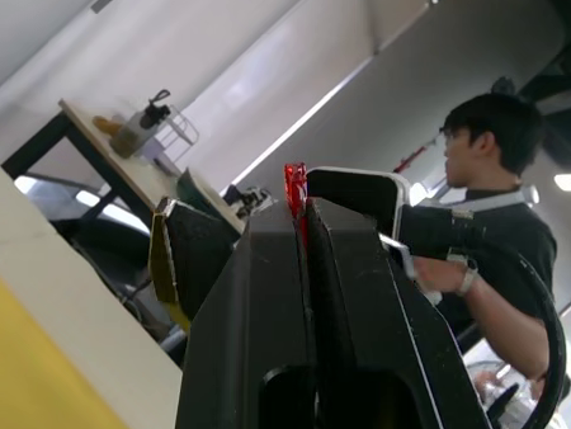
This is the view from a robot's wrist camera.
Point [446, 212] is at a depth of 8 inches.
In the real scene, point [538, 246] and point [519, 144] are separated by 9 inches, point to point.
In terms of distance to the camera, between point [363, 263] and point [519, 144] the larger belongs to point [519, 144].
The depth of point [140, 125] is 51 inches.
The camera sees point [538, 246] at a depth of 38 inches.
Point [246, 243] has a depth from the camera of 3 inches.
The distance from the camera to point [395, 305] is 3 inches.
